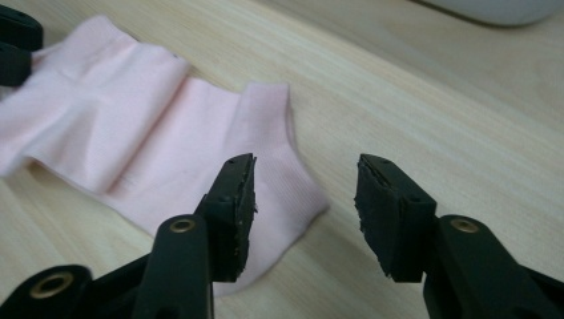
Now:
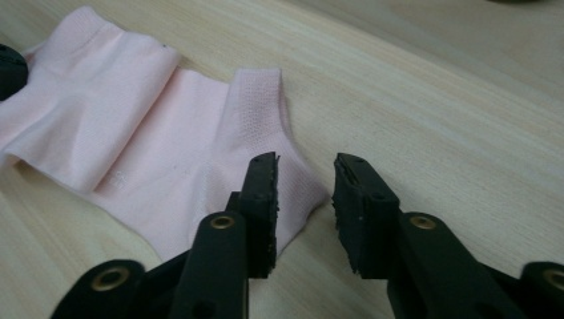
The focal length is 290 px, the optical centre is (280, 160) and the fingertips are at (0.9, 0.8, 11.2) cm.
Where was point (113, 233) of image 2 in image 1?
[122, 232]
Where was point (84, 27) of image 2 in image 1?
[99, 35]
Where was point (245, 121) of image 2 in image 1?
[253, 132]
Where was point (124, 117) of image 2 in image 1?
[137, 123]
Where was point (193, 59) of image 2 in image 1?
[200, 68]
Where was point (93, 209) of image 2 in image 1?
[103, 209]
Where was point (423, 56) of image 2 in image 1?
[414, 73]
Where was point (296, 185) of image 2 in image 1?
[297, 192]
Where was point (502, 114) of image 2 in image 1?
[483, 130]
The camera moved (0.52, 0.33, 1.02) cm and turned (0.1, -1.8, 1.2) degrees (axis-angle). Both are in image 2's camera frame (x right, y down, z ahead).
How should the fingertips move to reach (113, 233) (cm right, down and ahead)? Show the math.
Match in image 1: (122, 232)
Lens distortion: small
Without the rotation = (122, 232) rotated by (-0.1, 1.8, -1.2) degrees = (135, 235)
Parallax in x = 135 - 113 = 22 px
Pixels from centre = 135 - 280 = -145 px
Depth = (focal length * move right - pixels from centre * move ahead) / parallax = (290 * 0.52 - (-145) * 1.02) / 22 = (150.8 - (-147.9)) / 22 = 298.7 / 22 = 13.6 cm
Right of the camera = (x - centre x) * depth / focal length = (113 - 280) * 13.6 / 290 = -7.8 cm
Down from the camera = (y - centre y) * depth / focal length = (233 - 160) * 13.6 / 290 = 3.4 cm
From the fingertips = (right, down, depth) - fingertips = (-7.8, 3.4, 13.6) - (0.9, 0.8, 11.2) = (-8.7, 2.6, 2.4) cm
Would the fingertips close on that exact spot? no
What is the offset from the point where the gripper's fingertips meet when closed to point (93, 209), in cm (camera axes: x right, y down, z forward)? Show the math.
Match in image 1: (103, 209)
Lens distortion: small
Without the rotation = (103, 209) rotated by (-0.1, 1.8, -1.2) degrees = (116, 212)
Parallax in x = 116 - 93 = 23 px
Pixels from centre = 116 - 280 = -164 px
Depth = (focal length * move right - pixels from centre * move ahead) / parallax = (290 * 0.52 - (-164) * 1.02) / 23 = (150.8 - (-167.28)) / 23 = 318.08 / 23 = 13.8 cm
Right of the camera = (x - centre x) * depth / focal length = (93 - 280) * 13.8 / 290 = -8.9 cm
Down from the camera = (y - centre y) * depth / focal length = (209 - 160) * 13.8 / 290 = 2.3 cm
From the fingertips = (right, down, depth) - fingertips = (-8.9, 2.3, 13.8) - (0.9, 0.8, 11.2) = (-9.8, 1.5, 2.6) cm
Would the fingertips close on that exact spot? no
